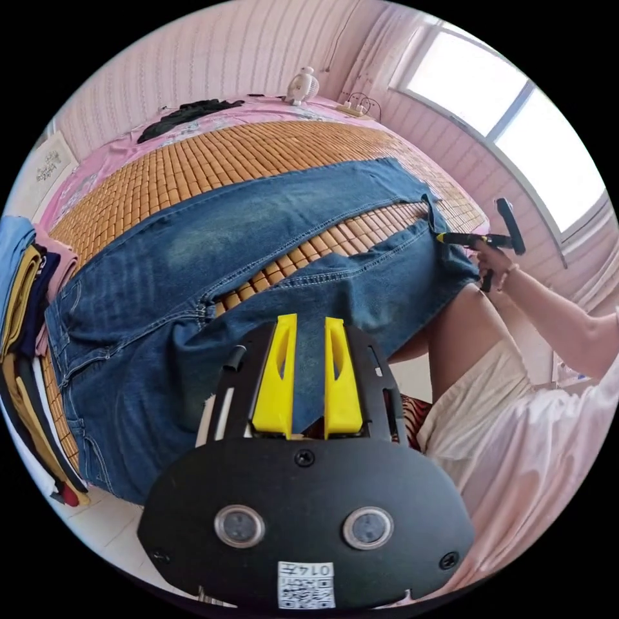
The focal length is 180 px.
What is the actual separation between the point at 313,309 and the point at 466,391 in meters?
0.314

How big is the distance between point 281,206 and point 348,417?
421mm

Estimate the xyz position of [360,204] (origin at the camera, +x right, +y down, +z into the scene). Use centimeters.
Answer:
(13.0, -29.8, 42.2)

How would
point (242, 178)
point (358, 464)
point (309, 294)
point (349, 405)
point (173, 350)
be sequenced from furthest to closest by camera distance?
1. point (242, 178)
2. point (309, 294)
3. point (173, 350)
4. point (349, 405)
5. point (358, 464)

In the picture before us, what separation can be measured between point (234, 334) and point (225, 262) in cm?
13.3

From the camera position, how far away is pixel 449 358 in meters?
0.327

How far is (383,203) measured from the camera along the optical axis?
17.77 inches

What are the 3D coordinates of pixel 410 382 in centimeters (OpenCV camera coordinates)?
(65.8, 43.9, 106.0)

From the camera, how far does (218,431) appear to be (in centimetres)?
5.6

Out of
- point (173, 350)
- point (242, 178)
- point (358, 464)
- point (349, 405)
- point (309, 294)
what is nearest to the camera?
point (358, 464)

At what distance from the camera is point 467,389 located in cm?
23.6

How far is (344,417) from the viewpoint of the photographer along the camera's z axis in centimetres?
6.4

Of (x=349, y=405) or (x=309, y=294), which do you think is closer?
(x=349, y=405)

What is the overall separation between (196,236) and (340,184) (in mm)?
417

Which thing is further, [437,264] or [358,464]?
[437,264]

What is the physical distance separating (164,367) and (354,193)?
586 millimetres

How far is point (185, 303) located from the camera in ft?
0.806

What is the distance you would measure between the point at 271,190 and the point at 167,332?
0.385m

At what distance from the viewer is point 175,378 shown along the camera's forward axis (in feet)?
0.658

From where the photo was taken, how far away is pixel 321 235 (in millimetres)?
355

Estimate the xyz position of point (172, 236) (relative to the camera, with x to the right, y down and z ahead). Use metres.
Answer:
(-0.278, -0.159, 0.279)

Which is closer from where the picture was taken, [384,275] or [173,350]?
[173,350]

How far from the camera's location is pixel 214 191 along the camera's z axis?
343 mm
